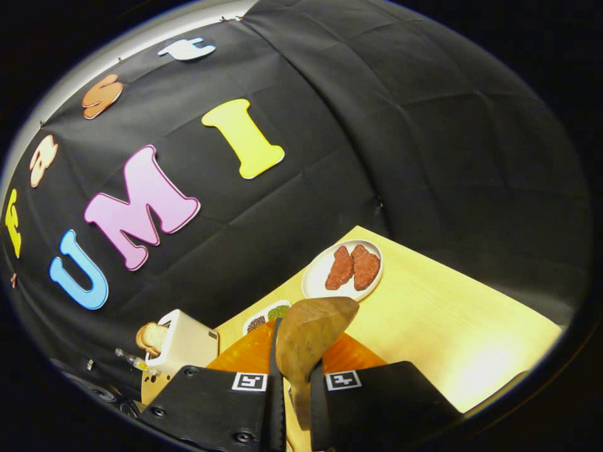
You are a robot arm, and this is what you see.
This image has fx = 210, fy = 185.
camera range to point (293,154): 670 millimetres
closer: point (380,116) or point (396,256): Point (396,256)
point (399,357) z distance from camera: 225 millimetres
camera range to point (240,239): 640 millimetres
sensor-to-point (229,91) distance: 534 millimetres
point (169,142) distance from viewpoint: 490 millimetres
